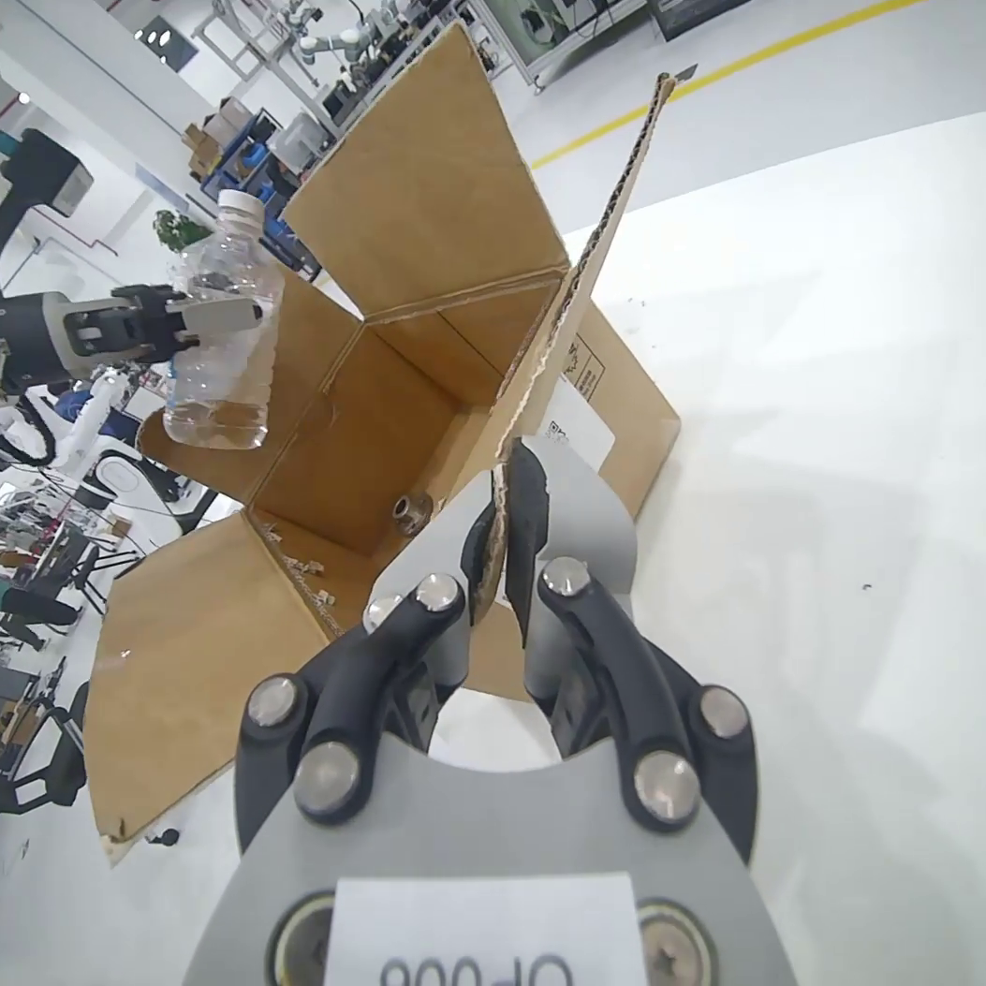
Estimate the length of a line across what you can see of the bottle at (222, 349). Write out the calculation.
True size ~ 18.3 cm
Edge pixels: (211, 446), (240, 192)
Size in pixels = sqrt((240 - 211)**2 + (446 - 192)**2) = 256 px
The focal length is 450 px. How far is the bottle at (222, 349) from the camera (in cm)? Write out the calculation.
Distance from the camera = focal length * true size / size in pixels = 450 * 18.3 / 256 = 32.2 cm
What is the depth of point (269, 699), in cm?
6.5
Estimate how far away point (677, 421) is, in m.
0.333
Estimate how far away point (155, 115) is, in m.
4.507
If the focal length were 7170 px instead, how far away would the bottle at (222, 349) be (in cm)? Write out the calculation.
Distance from the camera = focal length * true size / size in pixels = 7170 * 18.3 / 256 = 512.5 cm
